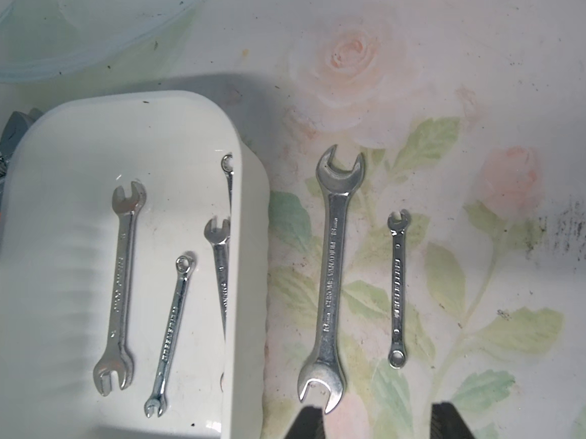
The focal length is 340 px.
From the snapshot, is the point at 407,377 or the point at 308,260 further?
the point at 308,260

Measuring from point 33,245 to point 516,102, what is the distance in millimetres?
352

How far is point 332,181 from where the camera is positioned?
25.0 centimetres

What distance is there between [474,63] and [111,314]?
1.087 feet

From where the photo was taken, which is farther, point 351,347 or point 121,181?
point 121,181

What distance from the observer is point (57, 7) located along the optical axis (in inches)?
15.11

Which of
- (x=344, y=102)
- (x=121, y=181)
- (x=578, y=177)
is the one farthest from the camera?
(x=121, y=181)

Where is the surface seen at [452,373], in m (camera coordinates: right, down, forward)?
(0.105, 0.095, 0.206)

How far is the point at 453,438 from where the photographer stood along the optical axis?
0.234 ft

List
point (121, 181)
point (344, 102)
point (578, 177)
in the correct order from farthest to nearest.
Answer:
1. point (121, 181)
2. point (344, 102)
3. point (578, 177)

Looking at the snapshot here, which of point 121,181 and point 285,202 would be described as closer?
point 285,202

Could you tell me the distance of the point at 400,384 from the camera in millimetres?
218

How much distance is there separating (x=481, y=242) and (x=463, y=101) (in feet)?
0.32

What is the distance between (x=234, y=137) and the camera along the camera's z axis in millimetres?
211

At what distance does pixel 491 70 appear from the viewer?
224mm

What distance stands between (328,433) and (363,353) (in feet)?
0.18

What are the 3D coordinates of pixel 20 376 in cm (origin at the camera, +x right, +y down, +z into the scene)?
(-17.3, 9.6, 26.5)

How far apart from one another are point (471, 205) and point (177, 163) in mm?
233

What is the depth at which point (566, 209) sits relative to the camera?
0.19 metres

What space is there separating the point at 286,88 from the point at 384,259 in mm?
150

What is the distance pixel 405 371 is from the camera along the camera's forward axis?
218 mm

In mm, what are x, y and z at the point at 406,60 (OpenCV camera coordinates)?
(87, -114, 248)

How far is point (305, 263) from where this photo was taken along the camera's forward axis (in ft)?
0.83
